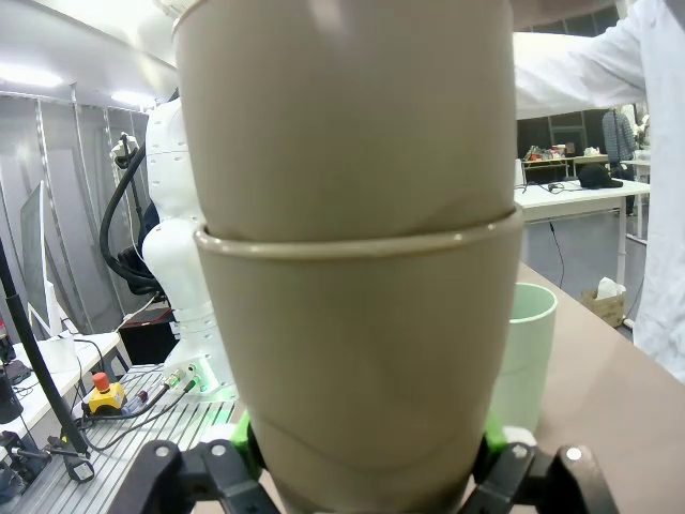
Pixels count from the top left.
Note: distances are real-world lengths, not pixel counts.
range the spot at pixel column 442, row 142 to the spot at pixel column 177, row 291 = 0.79 m.
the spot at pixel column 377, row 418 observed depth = 0.07 m.
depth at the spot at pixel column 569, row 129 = 5.23 m.
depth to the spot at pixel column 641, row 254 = 3.08 m.
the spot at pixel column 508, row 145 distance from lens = 0.06 m.
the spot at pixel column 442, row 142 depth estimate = 0.06 m.
